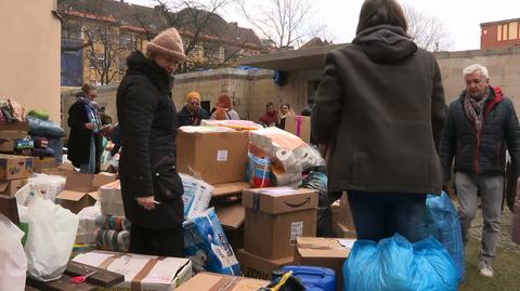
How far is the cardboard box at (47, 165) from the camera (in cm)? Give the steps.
Edge pixels: (33, 164), (57, 164)
Physical span: about 32.6 cm
Span in pixels = 57 - 33 = 24 px
Focal length: about 520 px
Depth = focal length * physical span / span in pixels = 520 * 32.6 / 24 = 706.3 cm
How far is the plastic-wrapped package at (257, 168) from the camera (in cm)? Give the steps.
Edge pixels: (254, 154), (254, 188)
Physical span: about 28.6 cm
Span in pixels = 188 - 154 = 34 px
Depth = focal length * physical span / span in pixels = 520 * 28.6 / 34 = 437.4 cm
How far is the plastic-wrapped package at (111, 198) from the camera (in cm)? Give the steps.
Edge pixels: (116, 179), (122, 216)
Physical span: about 29.8 cm
Span in pixels = sqrt((122 - 116)^2 + (216 - 179)^2) = 37 px
Depth = focal length * physical span / span in pixels = 520 * 29.8 / 37 = 418.8 cm
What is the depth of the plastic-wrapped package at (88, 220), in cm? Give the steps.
Edge pixels: (89, 206), (87, 244)
Physical span: about 33.4 cm
Span in pixels = sqrt((89 - 87)^2 + (244 - 206)^2) = 38 px
Depth = focal length * physical span / span in pixels = 520 * 33.4 / 38 = 457.1 cm
